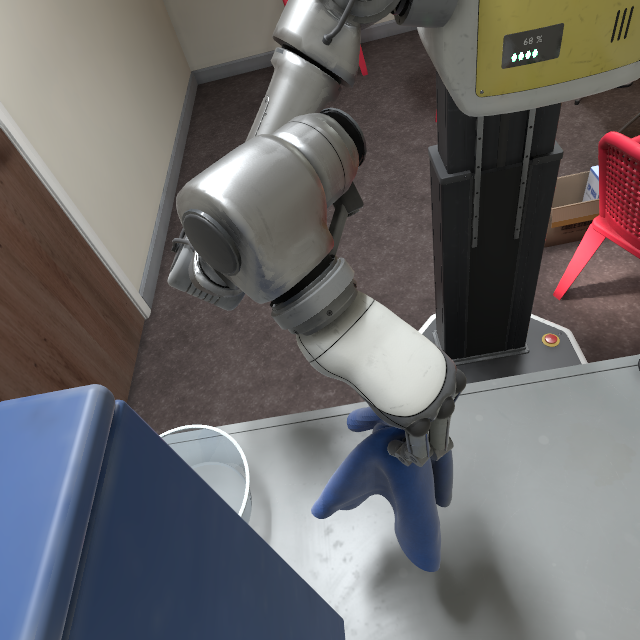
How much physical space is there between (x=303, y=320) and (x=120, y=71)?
8.666 feet

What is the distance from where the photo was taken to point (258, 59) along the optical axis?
3655mm

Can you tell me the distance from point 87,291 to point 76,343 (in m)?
0.223

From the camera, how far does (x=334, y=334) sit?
0.332 m

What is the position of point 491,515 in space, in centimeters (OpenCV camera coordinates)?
(22.7, 25.9, 64.7)

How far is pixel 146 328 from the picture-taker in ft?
7.114

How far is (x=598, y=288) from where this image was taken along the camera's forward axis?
1807 mm

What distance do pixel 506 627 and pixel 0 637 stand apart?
64.1 cm

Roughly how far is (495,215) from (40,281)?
1359mm

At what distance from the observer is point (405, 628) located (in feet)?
1.927

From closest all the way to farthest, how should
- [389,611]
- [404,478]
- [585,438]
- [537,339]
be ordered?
[404,478] → [389,611] → [585,438] → [537,339]

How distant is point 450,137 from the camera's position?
0.890 metres

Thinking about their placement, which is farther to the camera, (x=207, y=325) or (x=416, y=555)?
(x=207, y=325)

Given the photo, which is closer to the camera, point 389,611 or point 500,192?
point 389,611

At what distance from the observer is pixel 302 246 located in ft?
1.031

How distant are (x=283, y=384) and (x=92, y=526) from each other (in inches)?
68.88

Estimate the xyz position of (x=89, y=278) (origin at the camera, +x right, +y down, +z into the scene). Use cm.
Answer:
(-85.9, -15.5, 182.0)

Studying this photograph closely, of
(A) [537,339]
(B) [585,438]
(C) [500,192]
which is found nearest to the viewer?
(B) [585,438]

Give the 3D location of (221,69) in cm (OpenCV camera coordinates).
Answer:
(-74.4, -189.3, 369.0)

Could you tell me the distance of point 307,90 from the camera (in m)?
0.569

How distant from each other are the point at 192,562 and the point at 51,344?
1.630 metres

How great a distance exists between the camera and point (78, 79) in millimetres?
2013

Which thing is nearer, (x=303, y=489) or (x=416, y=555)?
(x=416, y=555)
